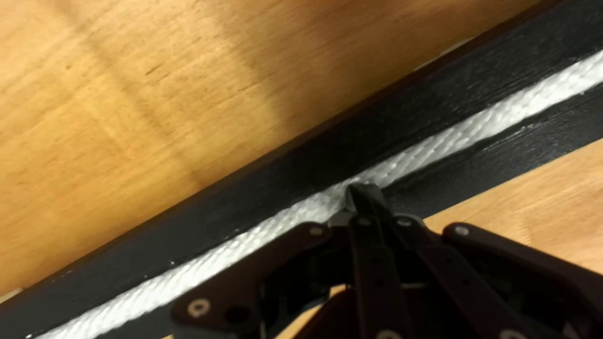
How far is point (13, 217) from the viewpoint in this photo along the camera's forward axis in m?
0.24

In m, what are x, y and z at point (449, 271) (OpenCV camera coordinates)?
(0.039, 0.027, 0.092)

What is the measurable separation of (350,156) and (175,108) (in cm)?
11.4

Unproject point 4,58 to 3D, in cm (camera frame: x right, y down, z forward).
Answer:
(-16.8, -6.4, 19.5)

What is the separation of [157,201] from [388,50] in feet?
0.58

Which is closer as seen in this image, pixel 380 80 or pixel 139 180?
pixel 380 80

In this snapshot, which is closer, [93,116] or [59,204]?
[93,116]

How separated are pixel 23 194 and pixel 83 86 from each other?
95mm

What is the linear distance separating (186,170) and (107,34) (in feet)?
0.29

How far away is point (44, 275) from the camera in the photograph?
0.873ft

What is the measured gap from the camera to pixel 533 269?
0.10 meters

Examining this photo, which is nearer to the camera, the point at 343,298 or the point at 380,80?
the point at 343,298

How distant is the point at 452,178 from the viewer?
165mm

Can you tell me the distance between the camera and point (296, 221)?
175mm

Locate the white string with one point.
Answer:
(438, 146)

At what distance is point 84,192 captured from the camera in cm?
23.4

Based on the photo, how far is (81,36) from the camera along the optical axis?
0.19 meters

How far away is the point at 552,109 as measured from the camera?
0.495 ft
